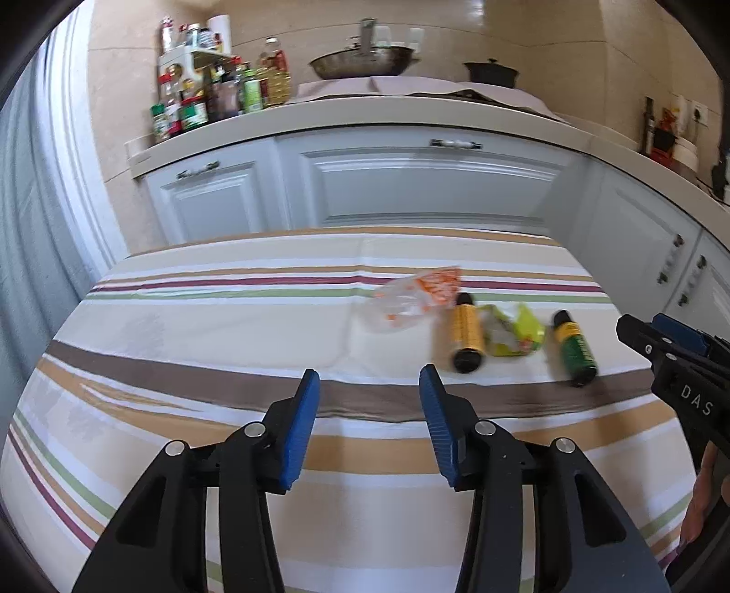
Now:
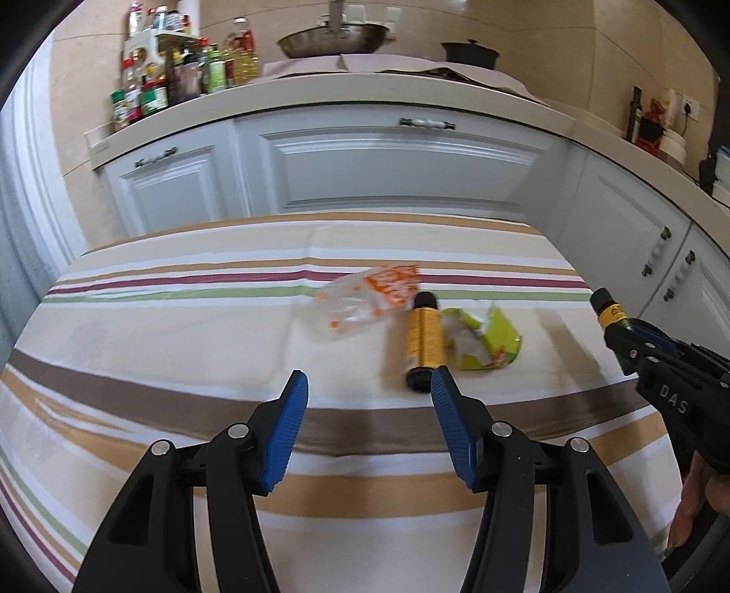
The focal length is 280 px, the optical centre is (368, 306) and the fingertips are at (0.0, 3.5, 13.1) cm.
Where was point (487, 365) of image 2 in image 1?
[516, 352]
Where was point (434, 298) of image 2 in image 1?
[471, 299]
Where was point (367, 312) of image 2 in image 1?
[418, 308]
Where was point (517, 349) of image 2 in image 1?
[541, 340]
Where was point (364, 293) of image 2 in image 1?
[415, 292]
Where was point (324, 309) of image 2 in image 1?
[381, 306]
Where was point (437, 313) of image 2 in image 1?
[475, 308]
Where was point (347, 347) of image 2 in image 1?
[402, 336]
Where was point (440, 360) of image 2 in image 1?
[479, 345]
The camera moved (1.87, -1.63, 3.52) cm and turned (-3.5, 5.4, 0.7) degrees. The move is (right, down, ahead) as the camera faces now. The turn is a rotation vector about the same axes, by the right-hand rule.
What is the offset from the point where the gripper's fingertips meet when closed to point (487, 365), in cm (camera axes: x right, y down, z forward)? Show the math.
Match in image 1: (516, 352)
Lens distortion: large, but it has little effect on this depth
Corrected for the turn = (516, 352) rotated by (3.5, -5.4, -0.7) degrees = (483, 331)
Shift in y = 331 - 365 = -34 px
Pixels from centre = 331 - 306 = 25 px
Depth = (focal length * move down - pixels from centre * move ahead) / shift = (280 * (-1.63) - 25 * 3.52) / (-34) = (-456.4 - 88) / (-34) = -544.4 / (-34) = 16.0 cm
Right of the camera ≈ 7.4 cm
Down from the camera ≈ 3.7 cm
From the fingertips = (right, down, depth) - fingertips = (7.4, 3.7, 16.0) - (0.0, 3.5, 13.1) = (7.4, 0.2, 2.9) cm
If I closed now, would that point be between the fingertips? no
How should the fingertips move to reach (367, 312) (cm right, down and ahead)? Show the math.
Match in image 1: (418, 308)
Lens distortion: small
Corrected for the turn = (418, 308) rotated by (3.5, -5.4, -0.7) degrees = (391, 291)
Shift in x = 391 - 367 = 24 px
Pixels from centre = 391 - 368 = 23 px
Depth = (focal length * move right - pixels from centre * move ahead) / shift = (280 * 1.87 - 23 * 3.52) / 24 = (523.6 - 80.96) / 24 = 442.64 / 24 = 18.4 cm
Right of the camera = (x - centre x) * depth / focal length = (367 - 368) * 18.4 / 280 = -0.1 cm
Down from the camera = (y - centre y) * depth / focal length = (312 - 306) * 18.4 / 280 = 0.4 cm
From the fingertips = (right, down, depth) - fingertips = (-0.1, 0.4, 18.4) - (0.0, 3.5, 13.1) = (-0.1, -3.1, 5.3) cm
If I closed now, would that point be between the fingertips? no
